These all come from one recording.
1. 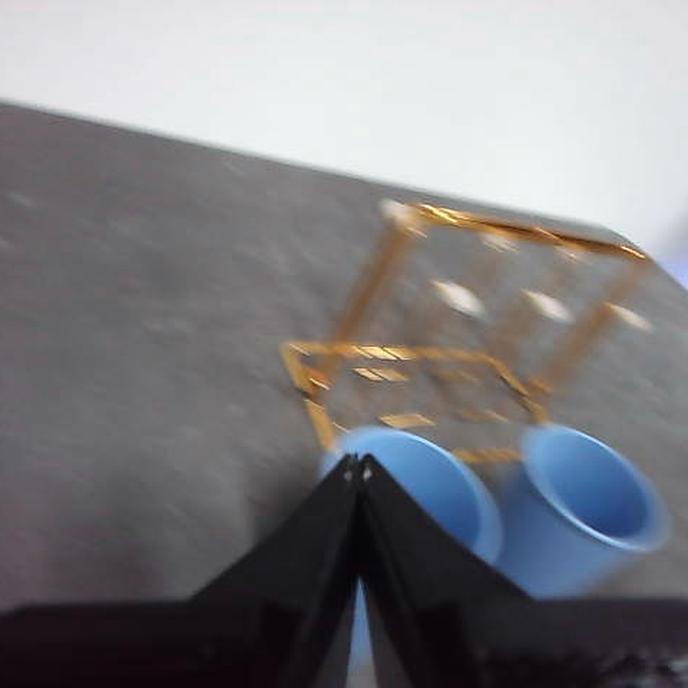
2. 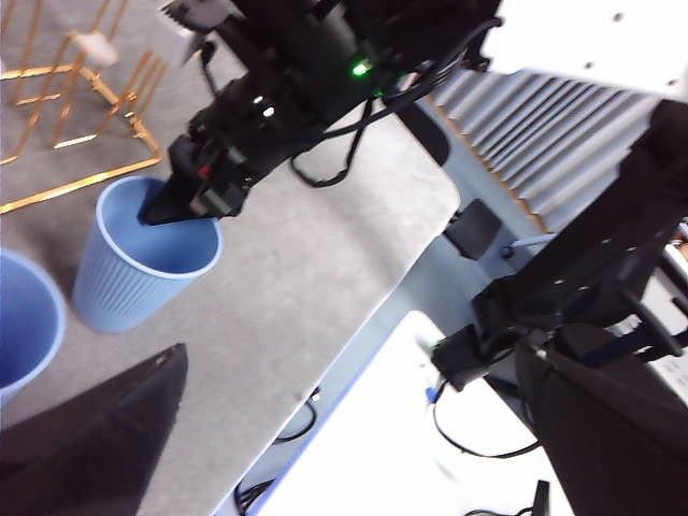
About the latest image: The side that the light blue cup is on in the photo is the left.
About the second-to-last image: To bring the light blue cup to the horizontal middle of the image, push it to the left.
